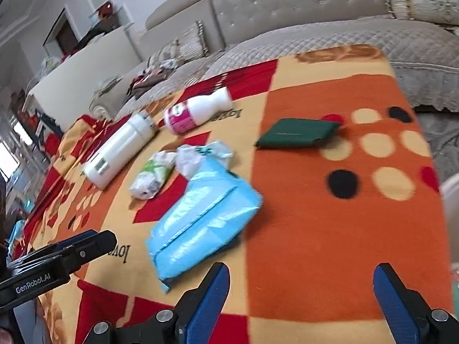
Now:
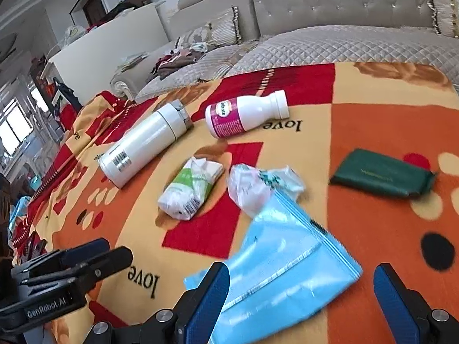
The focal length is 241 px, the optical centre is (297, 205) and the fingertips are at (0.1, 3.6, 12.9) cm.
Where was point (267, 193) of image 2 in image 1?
[202, 161]
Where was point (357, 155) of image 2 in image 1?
[280, 123]
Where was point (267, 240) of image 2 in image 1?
[195, 192]
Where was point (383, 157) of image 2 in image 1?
[301, 120]
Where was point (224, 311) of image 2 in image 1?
[164, 248]
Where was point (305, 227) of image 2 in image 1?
[224, 178]
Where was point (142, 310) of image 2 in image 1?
[116, 274]
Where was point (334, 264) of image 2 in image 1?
[244, 198]
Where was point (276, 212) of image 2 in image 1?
[205, 171]
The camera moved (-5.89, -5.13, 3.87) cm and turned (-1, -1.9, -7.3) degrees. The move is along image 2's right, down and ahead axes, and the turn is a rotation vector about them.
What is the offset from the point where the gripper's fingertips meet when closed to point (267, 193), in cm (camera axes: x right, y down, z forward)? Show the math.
In image 1: (202, 161)
Lens distortion: too large to triangulate
Depth: about 19.9 cm
Right of the camera = (x - centre x) * depth / focal length = (267 - 297) * 19.9 / 241 = -2.5 cm
Down from the camera = (y - centre y) * depth / focal length = (193 - 205) * 19.9 / 241 = -1.0 cm
From the fingertips = (right, down, depth) - fingertips = (-2.5, -1.0, 19.9) - (0.1, 3.6, 12.9) = (-2.6, -4.6, 7.0) cm
If I closed now, would that point be between the fingertips? no
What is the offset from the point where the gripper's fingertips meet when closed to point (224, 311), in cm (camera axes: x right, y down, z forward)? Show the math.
In image 1: (164, 248)
Lens distortion: too large to triangulate
Depth: about 14.2 cm
Right of the camera: about -4.8 cm
Down from the camera: about 7.0 cm
From the fingertips = (right, down, depth) - fingertips = (-4.8, 7.0, 14.2) - (0.1, 3.6, 12.9) = (-4.9, 3.4, 1.3) cm
If I closed now, would that point be between the fingertips? no
